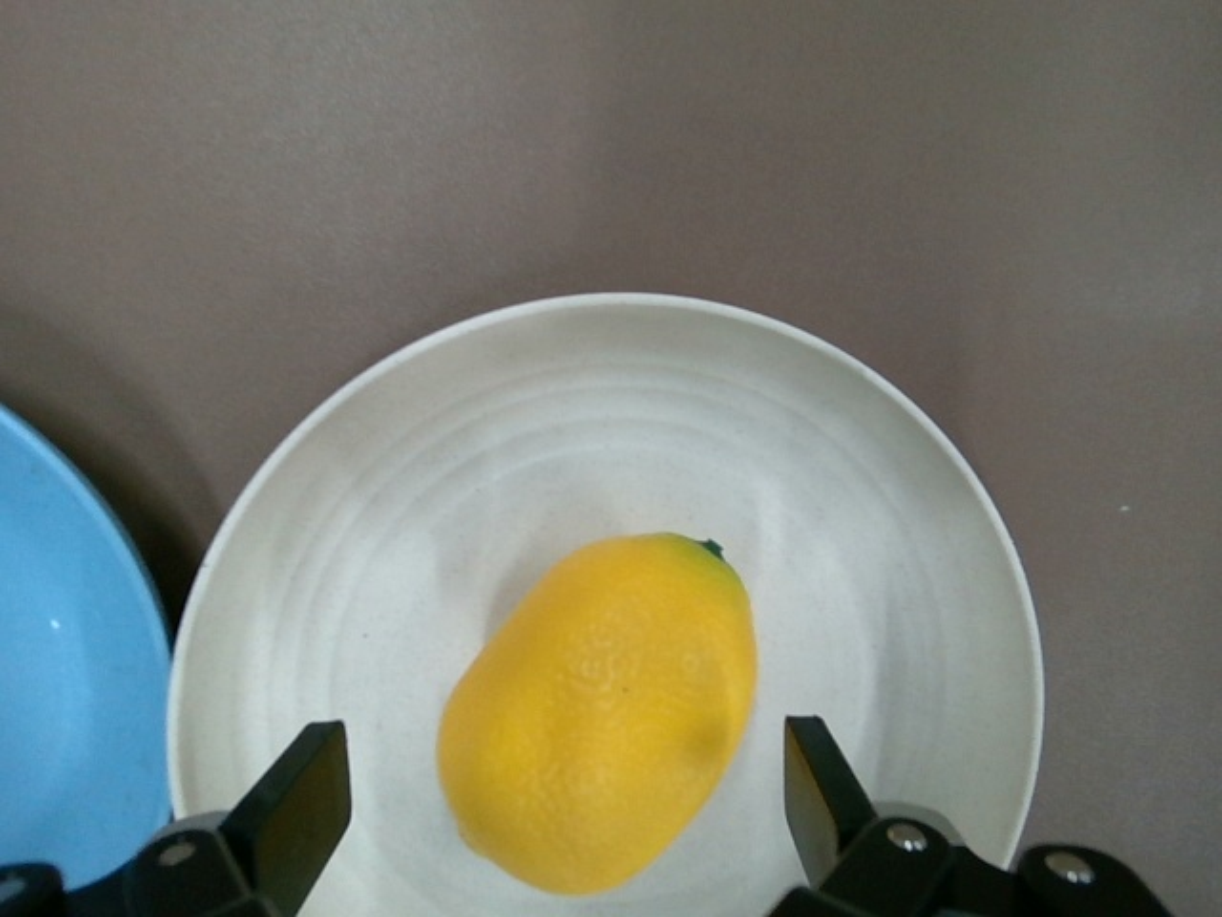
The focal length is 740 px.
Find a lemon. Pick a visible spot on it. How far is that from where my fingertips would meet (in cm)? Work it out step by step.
Where the fingertips would meet: pixel (567, 730), depth ≈ 16.4 cm
Lemon: pixel (596, 721), depth ≈ 15.3 cm
Forward = object depth - fingertip depth = 15.3 - 16.4 = -1.1 cm
Right of the fingertips ≈ 0.7 cm
Down from the fingertips ≈ -0.6 cm
Distance = √(forward² + right² + down²) = √((-1.1)² + 0.7² + (-0.6)²) = 1.4 cm
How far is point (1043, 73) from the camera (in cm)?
20.2
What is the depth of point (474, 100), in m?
0.192
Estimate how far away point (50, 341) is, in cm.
19.1
